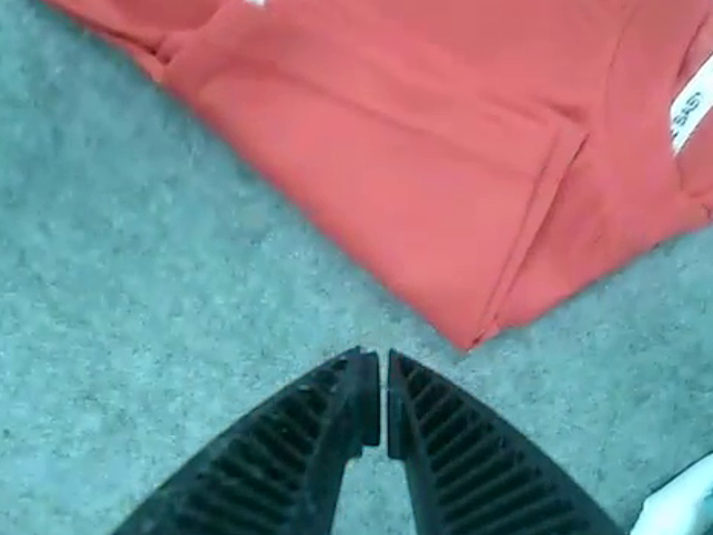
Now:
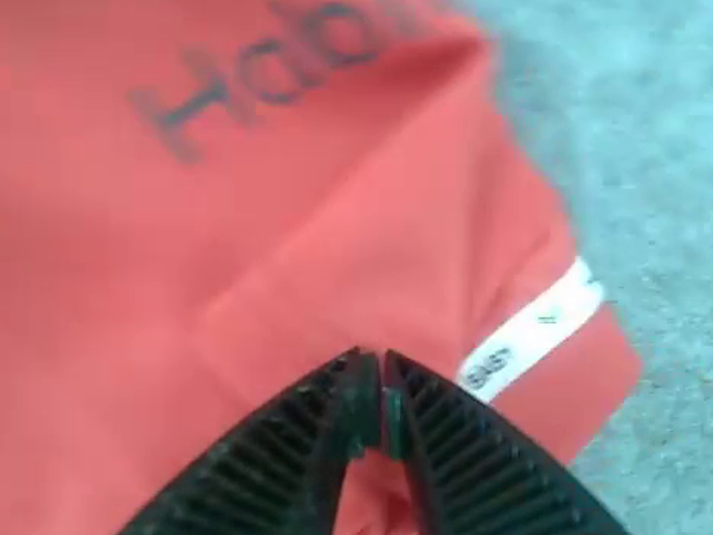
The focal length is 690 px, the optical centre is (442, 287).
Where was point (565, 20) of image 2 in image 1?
out of view
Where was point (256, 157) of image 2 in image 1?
out of view
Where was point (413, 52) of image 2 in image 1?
out of view
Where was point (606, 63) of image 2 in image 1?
out of view
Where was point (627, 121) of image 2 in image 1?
out of view
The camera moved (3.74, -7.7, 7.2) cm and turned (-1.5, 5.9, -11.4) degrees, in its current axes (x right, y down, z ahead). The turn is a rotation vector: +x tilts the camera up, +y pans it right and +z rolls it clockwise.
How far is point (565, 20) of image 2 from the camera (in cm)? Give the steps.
Match in image 1: out of view, so can't triangulate
Depth by eye ≈ 14.4 cm
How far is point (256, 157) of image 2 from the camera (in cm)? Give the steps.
Match in image 1: out of view, so can't triangulate
Depth by eye ≈ 13.9 cm
